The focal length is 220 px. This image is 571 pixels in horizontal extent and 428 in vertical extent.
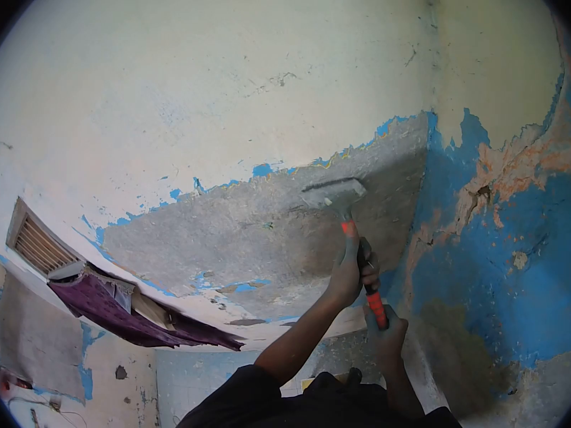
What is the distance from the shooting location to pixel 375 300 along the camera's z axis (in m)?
0.34

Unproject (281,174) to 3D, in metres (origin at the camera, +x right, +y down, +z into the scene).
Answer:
(-0.007, -0.059, 0.326)

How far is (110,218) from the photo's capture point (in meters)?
0.34

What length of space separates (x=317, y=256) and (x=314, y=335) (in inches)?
8.42

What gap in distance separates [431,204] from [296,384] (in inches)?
72.87

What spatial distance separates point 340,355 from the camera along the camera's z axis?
1557mm

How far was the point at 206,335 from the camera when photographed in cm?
96.9

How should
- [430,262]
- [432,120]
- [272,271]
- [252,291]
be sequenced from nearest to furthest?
[432,120], [430,262], [272,271], [252,291]

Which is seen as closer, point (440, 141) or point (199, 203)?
point (440, 141)

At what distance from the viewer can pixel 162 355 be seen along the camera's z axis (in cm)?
186.3

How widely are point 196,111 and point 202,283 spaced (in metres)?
0.48

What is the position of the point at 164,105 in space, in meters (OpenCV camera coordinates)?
(-0.150, -0.136, 0.218)

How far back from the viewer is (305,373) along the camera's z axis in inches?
60.50

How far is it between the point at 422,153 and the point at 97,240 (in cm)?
69.9

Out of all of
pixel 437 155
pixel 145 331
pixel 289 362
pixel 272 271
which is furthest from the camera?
pixel 145 331

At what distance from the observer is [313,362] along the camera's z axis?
5.137 ft

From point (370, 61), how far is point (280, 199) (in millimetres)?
254

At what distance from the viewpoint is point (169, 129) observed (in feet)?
0.80

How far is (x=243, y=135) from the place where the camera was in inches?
10.66

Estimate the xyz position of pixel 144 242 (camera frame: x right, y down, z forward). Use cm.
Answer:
(-31.0, 6.0, 40.7)

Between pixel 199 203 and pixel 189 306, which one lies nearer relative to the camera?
pixel 199 203

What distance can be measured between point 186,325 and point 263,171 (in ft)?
3.03

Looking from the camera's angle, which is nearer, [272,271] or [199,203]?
[199,203]
